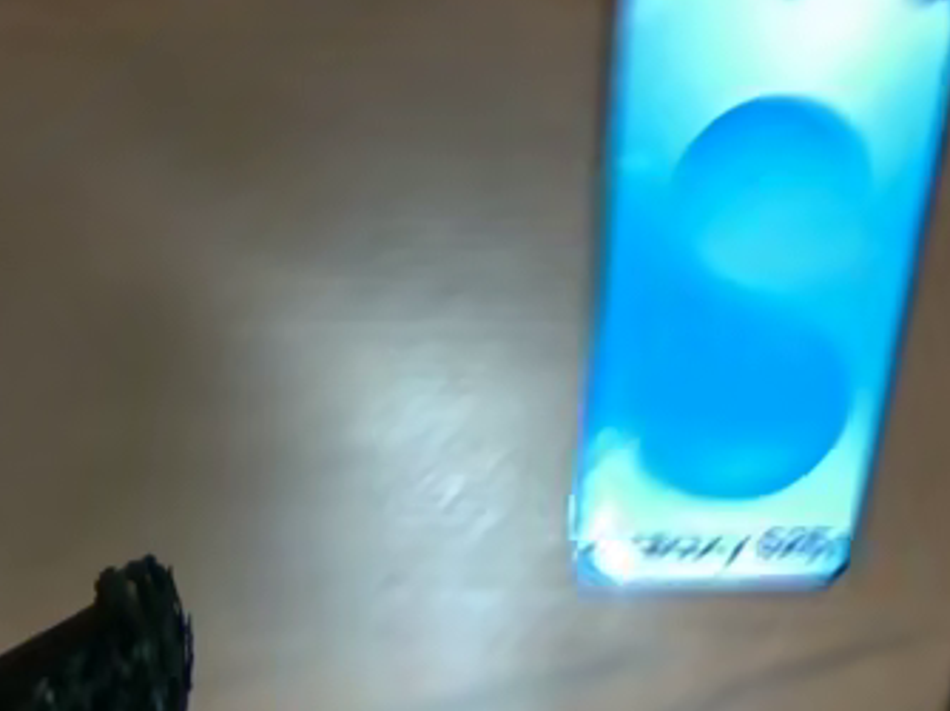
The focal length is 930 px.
<question>How far must the end effector move forward until its tips are level with the phone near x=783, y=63?
1. 127 millimeters
2. 76 millimeters</question>
<answer>1. 127 millimeters</answer>
<question>Sighting down the gripper, is the phone within 30 millimeters of that line?
1. Yes
2. No</question>
<answer>2. No</answer>
